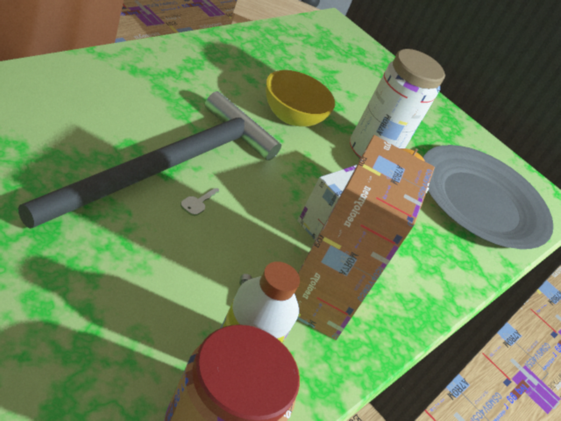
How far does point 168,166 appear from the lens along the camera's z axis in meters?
0.75

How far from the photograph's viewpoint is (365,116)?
882 mm

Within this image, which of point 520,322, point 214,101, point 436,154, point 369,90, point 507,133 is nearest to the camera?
point 214,101

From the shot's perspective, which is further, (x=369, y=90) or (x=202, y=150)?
(x=369, y=90)

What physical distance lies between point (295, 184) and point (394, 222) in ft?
0.89

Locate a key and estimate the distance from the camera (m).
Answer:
[195, 203], 0.737 m

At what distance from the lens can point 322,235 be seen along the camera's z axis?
603 mm

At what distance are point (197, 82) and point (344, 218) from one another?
0.40m

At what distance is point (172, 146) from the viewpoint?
75.6 cm

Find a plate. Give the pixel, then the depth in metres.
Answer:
(488, 197), 0.940 metres

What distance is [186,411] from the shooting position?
1.627ft

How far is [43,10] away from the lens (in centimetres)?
185.7

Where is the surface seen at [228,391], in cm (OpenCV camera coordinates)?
(-3.7, 12.7, 47.9)

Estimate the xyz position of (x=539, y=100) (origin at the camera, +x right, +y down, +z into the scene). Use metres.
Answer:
(0.409, -0.174, 1.075)

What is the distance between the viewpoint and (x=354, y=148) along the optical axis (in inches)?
35.57

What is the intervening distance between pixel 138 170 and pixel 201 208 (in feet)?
0.26

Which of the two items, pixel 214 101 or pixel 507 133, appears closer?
pixel 214 101

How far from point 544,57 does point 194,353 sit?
2.601 ft

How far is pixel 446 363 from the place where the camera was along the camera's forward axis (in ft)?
4.49
